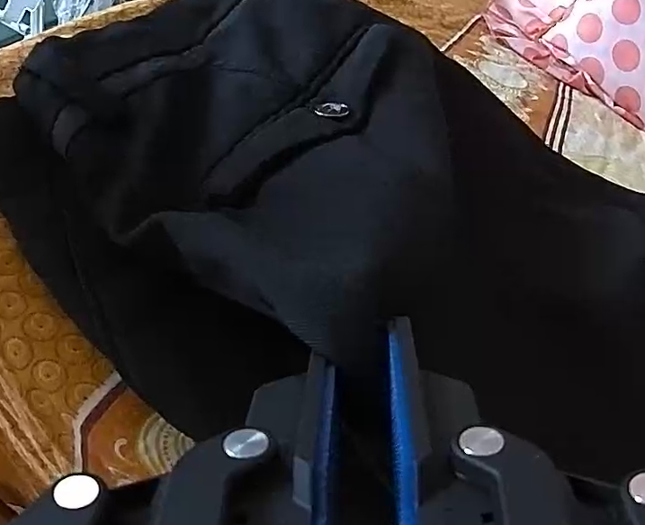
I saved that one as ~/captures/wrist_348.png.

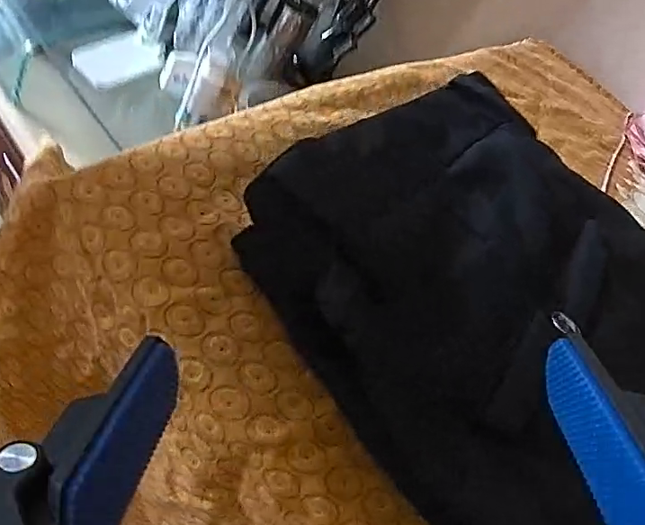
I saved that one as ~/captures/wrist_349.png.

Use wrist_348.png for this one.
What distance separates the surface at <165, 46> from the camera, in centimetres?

20.2 cm

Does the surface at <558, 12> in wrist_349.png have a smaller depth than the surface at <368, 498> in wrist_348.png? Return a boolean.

false

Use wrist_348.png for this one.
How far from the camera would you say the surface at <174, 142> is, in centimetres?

17.6 cm

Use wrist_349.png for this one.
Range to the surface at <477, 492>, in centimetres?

14.0 cm

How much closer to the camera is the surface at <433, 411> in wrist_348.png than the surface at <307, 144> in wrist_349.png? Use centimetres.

7.3 cm

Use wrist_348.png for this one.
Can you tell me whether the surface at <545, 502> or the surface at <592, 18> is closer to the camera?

the surface at <545, 502>

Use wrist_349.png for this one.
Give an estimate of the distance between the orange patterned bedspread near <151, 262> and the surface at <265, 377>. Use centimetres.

4.7 cm

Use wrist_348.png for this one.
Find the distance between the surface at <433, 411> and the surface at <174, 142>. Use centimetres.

12.6 cm

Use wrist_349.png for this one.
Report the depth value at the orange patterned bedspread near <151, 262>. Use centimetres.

15.7 cm

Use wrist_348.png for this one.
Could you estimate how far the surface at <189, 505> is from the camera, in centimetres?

7.0 cm

